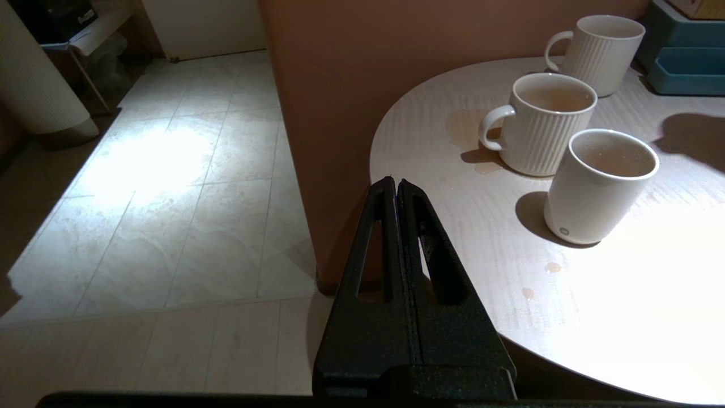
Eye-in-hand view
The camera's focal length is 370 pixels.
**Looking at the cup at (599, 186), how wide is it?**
It measures about 7.3 centimetres.

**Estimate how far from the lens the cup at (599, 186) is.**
Looks like 32.4 centimetres.

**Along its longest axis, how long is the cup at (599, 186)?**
I'd guess 11.8 centimetres.

